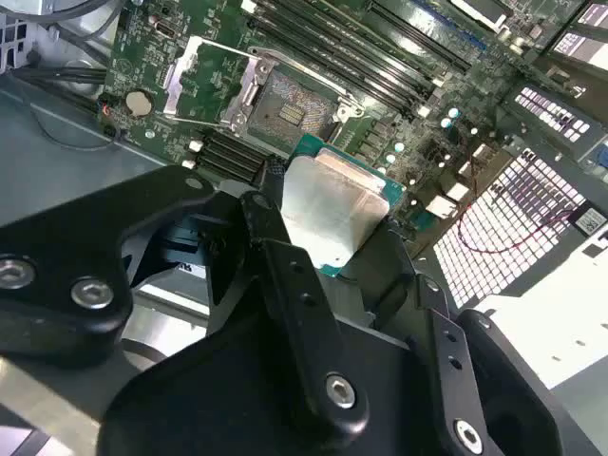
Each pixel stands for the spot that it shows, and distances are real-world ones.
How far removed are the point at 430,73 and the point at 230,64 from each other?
0.15m

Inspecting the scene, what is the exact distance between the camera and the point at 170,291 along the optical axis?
22.6 centimetres

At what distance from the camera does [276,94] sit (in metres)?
0.30

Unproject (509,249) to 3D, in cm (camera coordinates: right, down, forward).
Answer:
(14.2, 1.6, 25.6)

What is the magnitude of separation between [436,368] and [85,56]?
1.136 feet

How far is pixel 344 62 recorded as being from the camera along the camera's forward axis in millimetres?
284

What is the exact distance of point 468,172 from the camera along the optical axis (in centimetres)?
31.9

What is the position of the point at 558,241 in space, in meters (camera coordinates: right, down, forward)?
(0.151, 0.009, 0.220)

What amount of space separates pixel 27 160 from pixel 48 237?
0.24m

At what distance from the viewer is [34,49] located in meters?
0.30

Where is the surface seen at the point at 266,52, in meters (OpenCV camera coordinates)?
(-0.027, -0.129, 0.280)

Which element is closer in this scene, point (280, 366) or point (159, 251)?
point (280, 366)

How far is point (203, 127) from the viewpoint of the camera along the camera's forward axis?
318 millimetres

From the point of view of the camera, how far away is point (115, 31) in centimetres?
28.8

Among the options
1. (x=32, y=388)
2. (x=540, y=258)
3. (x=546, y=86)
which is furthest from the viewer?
(x=546, y=86)

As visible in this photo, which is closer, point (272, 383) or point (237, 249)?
point (272, 383)

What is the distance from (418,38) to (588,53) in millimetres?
106

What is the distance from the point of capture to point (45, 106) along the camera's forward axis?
30.7 cm

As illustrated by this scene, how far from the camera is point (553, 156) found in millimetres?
255

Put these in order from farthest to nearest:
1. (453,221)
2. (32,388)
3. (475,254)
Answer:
(453,221) → (475,254) → (32,388)

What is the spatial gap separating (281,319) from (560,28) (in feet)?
1.01

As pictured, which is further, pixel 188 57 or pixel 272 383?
pixel 188 57
